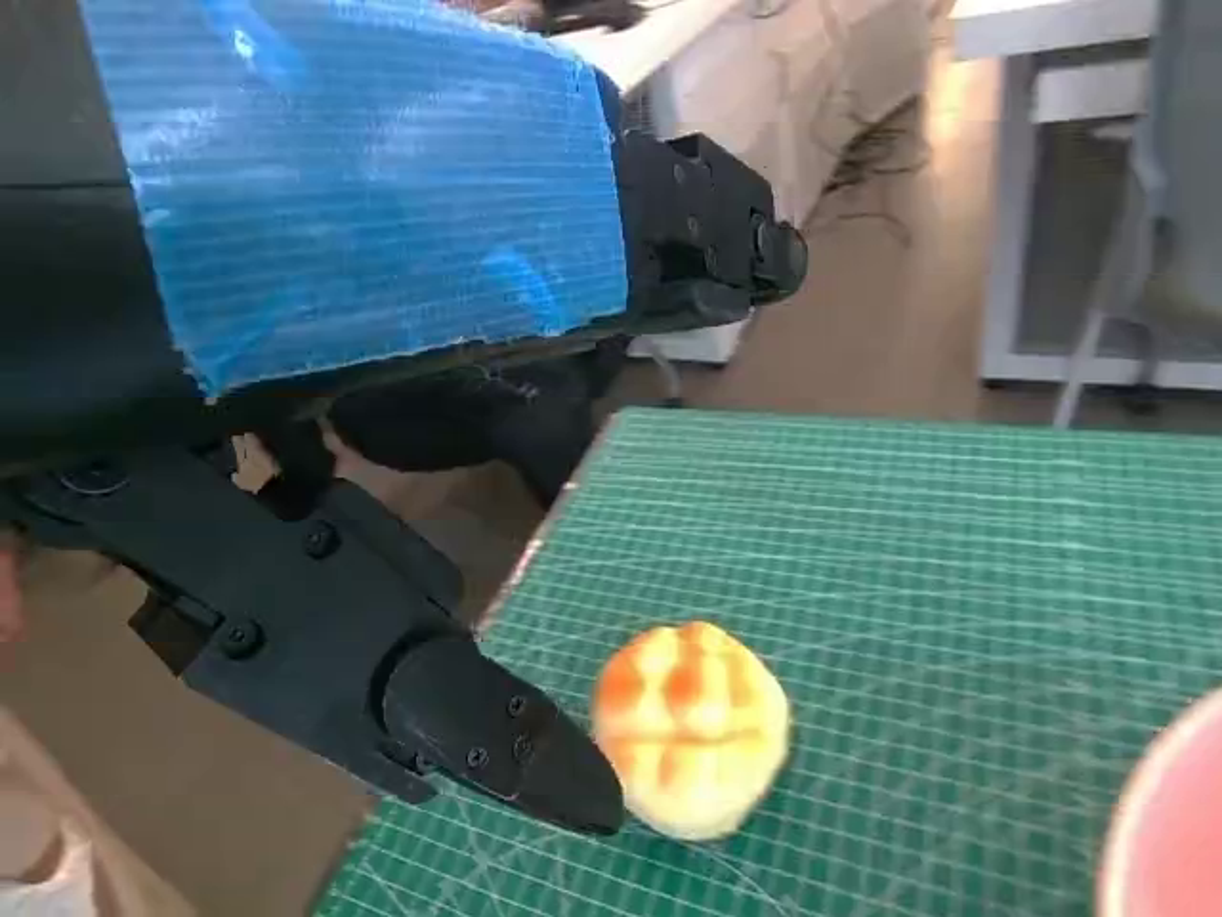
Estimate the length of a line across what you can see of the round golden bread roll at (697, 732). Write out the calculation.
Actual size ≈ 7.7 cm
Opposite edges: (647, 629), (741, 823)
Size in the image = √((741 - 647)² + (823 - 629)²) = 216 px
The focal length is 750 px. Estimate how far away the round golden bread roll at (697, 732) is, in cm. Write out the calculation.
Depth = focal length · actual size / size in the image = 750 · 7.7 / 216 = 26.7 cm
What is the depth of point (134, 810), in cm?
124.5
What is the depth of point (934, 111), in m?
2.747
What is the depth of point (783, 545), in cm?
37.8
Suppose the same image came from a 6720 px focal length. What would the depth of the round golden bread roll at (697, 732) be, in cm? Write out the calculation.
Depth = focal length · actual size / size in the image = 6720 · 7.7 / 216 = 239.6 cm
